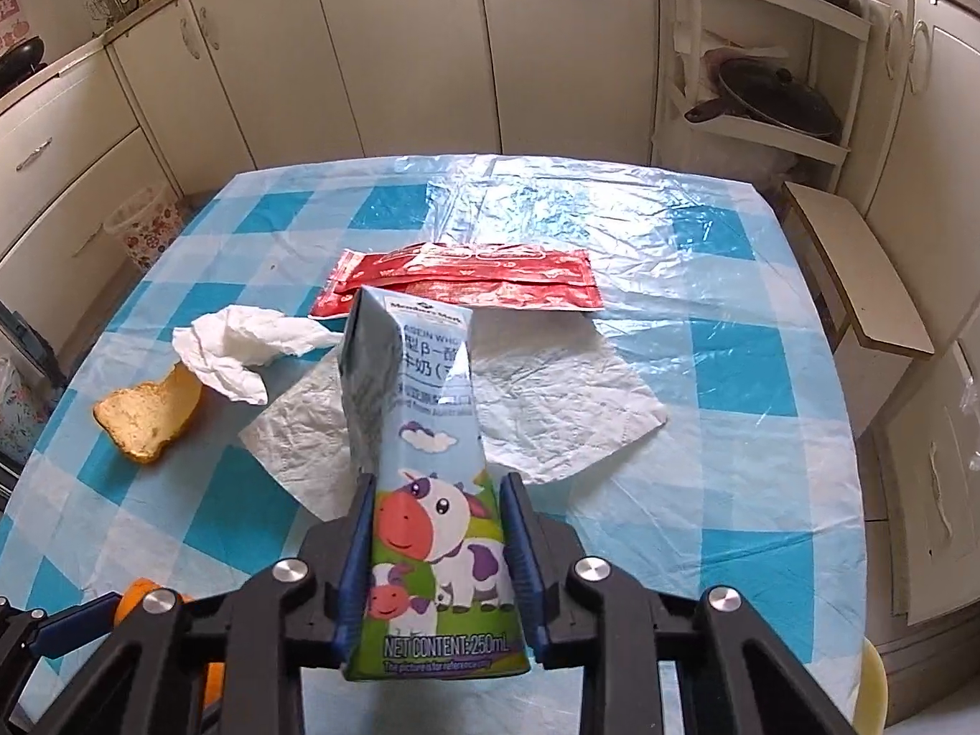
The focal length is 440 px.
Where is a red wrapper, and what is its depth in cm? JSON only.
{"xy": [475, 275], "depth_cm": 22.1}
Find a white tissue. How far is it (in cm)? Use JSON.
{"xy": [235, 337], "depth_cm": 19.9}
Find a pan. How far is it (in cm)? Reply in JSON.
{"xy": [754, 88], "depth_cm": 52.3}
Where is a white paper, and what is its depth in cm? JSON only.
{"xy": [558, 402], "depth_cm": 17.9}
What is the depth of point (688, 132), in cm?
59.7
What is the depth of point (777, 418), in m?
0.157
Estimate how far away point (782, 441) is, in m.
0.150
